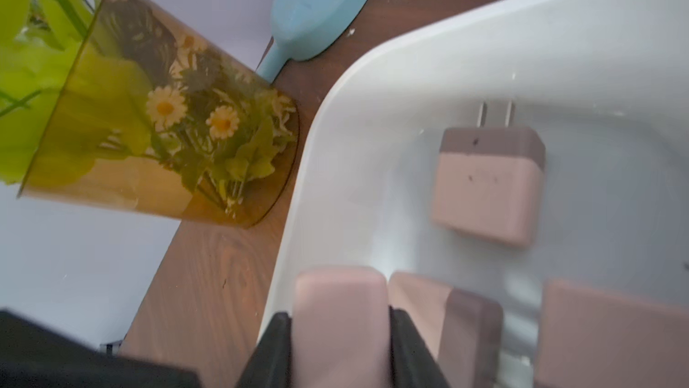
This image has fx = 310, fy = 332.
Operator: Looking at this frame, how far are the fingertips from the pink plug at (339,378)? Measure in cm.
Robot: 1.6 centimeters
